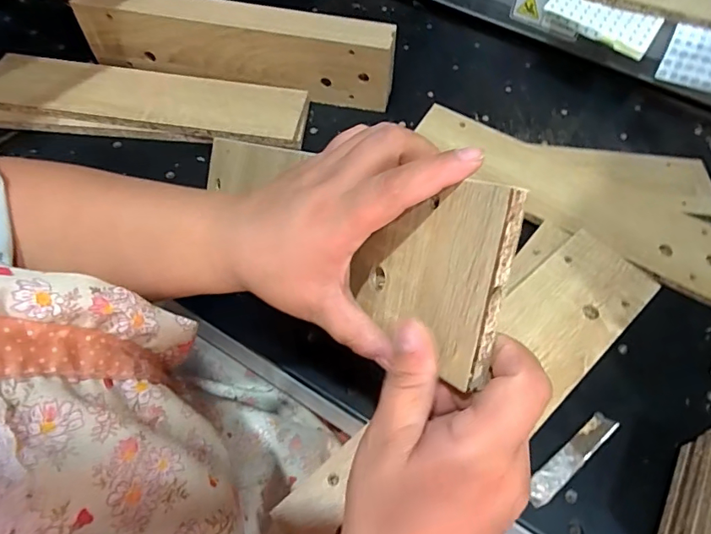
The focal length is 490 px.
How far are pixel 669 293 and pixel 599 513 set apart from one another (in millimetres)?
231

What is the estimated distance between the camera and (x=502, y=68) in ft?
2.219

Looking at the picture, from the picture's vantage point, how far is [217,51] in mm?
597

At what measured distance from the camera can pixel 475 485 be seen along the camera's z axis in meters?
0.180

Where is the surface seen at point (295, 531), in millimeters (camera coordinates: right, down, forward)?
(-39, 179, 339)

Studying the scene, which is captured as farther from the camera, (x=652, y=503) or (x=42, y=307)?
(x=652, y=503)

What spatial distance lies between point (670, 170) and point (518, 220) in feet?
1.564

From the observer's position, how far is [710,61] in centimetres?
54.8

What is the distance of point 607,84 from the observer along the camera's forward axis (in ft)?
2.169

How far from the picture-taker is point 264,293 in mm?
265

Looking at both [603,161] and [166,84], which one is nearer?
[603,161]

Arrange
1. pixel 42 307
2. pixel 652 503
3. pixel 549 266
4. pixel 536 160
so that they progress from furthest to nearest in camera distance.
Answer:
1. pixel 536 160
2. pixel 549 266
3. pixel 652 503
4. pixel 42 307

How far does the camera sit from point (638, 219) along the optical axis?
0.499 m

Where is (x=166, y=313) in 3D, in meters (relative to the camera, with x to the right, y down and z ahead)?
(-0.106, 0.026, 0.286)

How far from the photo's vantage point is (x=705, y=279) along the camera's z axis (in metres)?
0.464

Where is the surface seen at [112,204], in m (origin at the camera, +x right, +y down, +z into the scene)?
(-0.142, -0.037, 0.300)

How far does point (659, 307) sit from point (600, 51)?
0.383m

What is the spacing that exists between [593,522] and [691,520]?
0.232 feet

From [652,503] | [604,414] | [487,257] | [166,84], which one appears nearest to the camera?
[487,257]

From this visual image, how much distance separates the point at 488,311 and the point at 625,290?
300 mm

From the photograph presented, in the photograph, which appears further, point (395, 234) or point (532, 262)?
point (532, 262)

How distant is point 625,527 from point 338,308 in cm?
29.9

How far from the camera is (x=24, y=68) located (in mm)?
619
